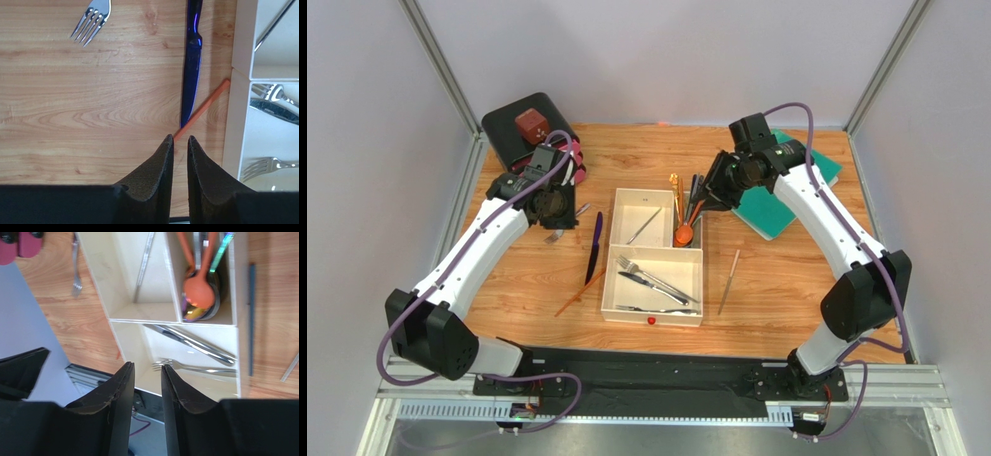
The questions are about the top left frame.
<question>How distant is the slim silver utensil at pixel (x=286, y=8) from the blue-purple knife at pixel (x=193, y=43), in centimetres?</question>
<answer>Around 11 centimetres.</answer>
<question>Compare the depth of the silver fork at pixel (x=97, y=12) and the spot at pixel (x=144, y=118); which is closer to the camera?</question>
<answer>The silver fork at pixel (x=97, y=12).</answer>
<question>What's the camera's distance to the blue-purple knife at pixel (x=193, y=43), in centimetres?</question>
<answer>Around 29 centimetres.</answer>
